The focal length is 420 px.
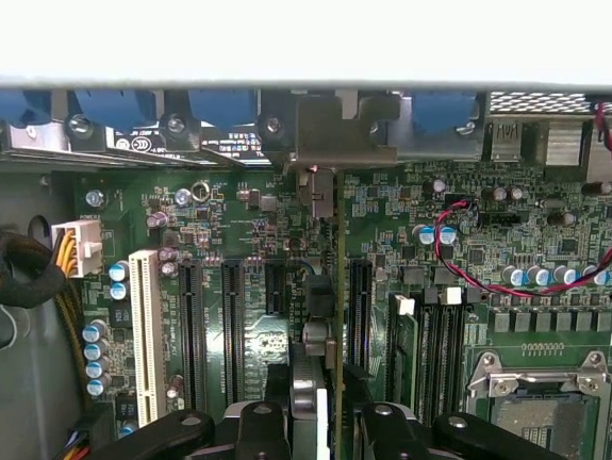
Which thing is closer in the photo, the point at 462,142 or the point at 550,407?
the point at 462,142

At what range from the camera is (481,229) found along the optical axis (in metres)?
0.205

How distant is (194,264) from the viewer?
0.198m

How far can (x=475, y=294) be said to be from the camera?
19.2 centimetres

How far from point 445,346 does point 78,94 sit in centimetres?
19.4

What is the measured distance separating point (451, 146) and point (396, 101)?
0.016 metres

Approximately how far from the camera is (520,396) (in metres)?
0.214

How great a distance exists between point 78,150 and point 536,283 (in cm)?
20.6

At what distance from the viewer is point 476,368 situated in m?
0.212

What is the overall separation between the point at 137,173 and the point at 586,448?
0.270 meters

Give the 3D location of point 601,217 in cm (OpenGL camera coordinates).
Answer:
(14.5, 0.6, -20.8)

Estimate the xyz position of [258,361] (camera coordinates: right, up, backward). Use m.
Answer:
(-0.024, -0.066, -0.207)

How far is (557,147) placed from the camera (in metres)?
0.175

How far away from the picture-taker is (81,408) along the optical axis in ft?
0.680

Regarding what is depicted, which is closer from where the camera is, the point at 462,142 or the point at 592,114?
the point at 462,142

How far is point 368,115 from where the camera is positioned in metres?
0.089

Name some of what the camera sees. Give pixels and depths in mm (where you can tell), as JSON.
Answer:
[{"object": "gpu", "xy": [318, 302]}, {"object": "motherboard", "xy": [220, 217], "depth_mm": 198}]

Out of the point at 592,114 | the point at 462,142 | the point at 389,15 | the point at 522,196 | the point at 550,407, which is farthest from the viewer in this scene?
the point at 550,407
